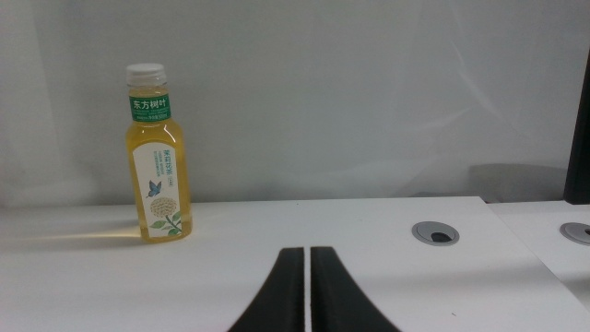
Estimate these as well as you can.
Prompt: What depth does the camera see the spot at pixel (47, 251) at? No need to be exact. Don't use digits.
Response: Fifty centimetres

Prompt: between the spot at pixel (479, 103) and the yellow-drink bottle located at (159, 158) which is further from camera
Response: The spot at pixel (479, 103)

Prompt: Where along the depth axis is the spot at pixel (452, 137), counting from the camera? No need to be exact. Don't use digits.
Response: Sixty-four centimetres

Prompt: Where along the depth axis is the spot at pixel (64, 35), counting from the camera? No need to be exact. Don't use digits.
Response: Fifty-two centimetres

